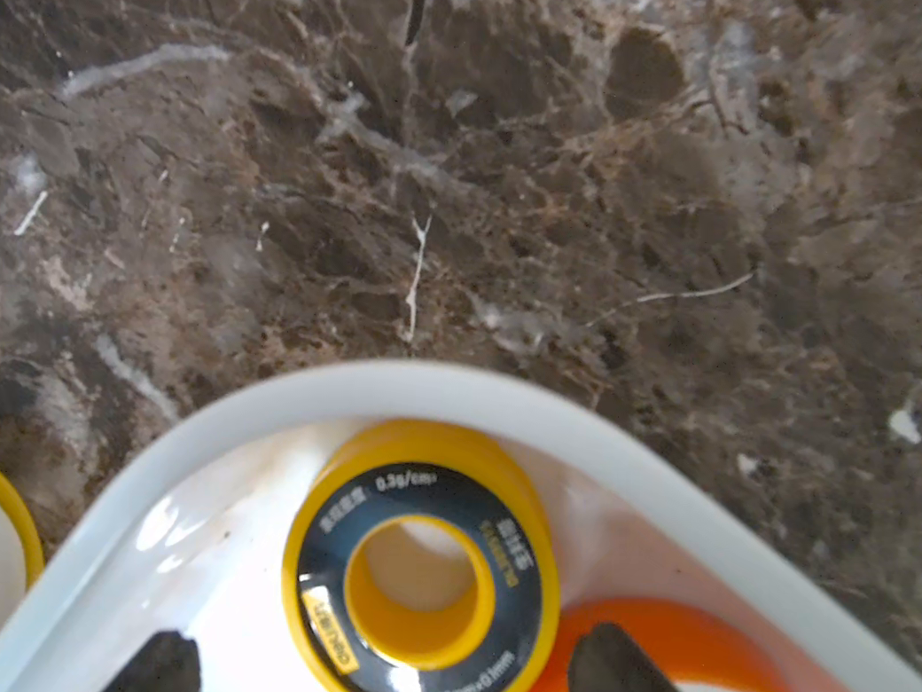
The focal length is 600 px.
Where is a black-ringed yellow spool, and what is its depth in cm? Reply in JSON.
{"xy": [431, 667], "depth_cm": 11.7}
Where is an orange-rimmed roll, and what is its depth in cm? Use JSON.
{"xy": [727, 679], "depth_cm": 10.3}
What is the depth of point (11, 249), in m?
0.144
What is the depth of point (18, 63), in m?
0.141
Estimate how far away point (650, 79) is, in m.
0.124
